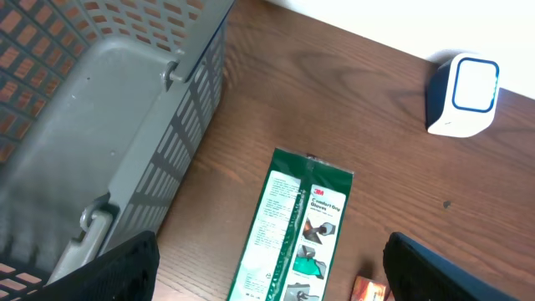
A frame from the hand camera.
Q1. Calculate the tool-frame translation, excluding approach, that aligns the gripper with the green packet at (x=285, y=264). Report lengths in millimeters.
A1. 24 millimeters to the right and 258 millimeters down

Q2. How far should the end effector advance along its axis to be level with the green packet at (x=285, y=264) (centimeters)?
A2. 21.7 centimeters

